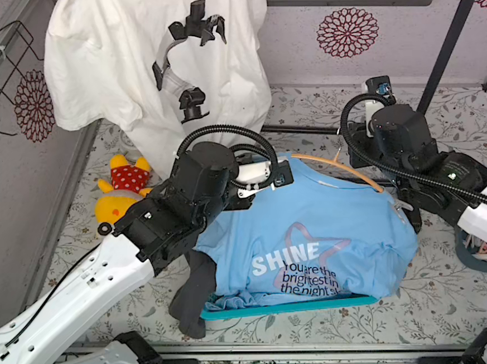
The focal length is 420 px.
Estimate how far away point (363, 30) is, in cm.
114.7
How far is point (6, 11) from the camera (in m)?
0.860
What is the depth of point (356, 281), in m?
0.755
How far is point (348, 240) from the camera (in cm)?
78.9
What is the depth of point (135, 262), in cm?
47.5
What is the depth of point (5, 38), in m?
0.811
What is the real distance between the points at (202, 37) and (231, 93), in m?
0.175
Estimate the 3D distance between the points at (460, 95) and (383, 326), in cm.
71.5
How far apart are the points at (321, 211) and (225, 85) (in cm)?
36.1
